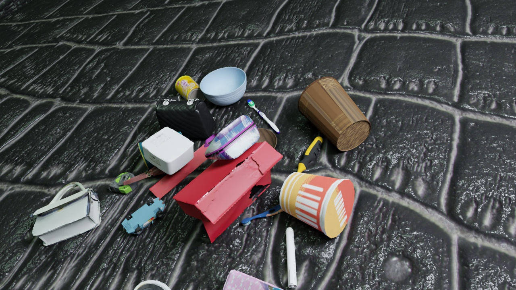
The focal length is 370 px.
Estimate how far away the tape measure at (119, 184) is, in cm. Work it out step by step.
Edges: (108, 188), (131, 188)
Actual size across the line of sight ≈ 6.2 cm
Size in the image = 131 - 108 = 23 px
Distance from the camera = focal length * actual size / size in the image = 370 * 6.2 / 23 = 99.7 cm
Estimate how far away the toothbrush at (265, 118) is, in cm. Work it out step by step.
Edges: (247, 100), (280, 132)
Actual size across the line of sight ≈ 13.7 cm
Size in the image = sqrt((280 - 247)^2 + (132 - 100)^2) = 46 px
Distance from the camera = focal length * actual size / size in the image = 370 * 13.7 / 46 = 110.2 cm
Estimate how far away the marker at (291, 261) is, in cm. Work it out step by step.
Edges: (289, 227), (292, 288)
Actual size across the line of sight ≈ 12.7 cm
Size in the image = sqrt((292 - 289)^2 + (288 - 227)^2) = 61 px
Distance from the camera = focal length * actual size / size in the image = 370 * 12.7 / 61 = 77.0 cm
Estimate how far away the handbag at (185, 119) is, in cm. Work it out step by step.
Edges: (157, 118), (214, 120)
Actual size across the line of sight ≈ 17.0 cm
Size in the image = sqrt((214 - 157)^2 + (120 - 118)^2) = 57 px
Distance from the camera = focal length * actual size / size in the image = 370 * 17.0 / 57 = 110.4 cm
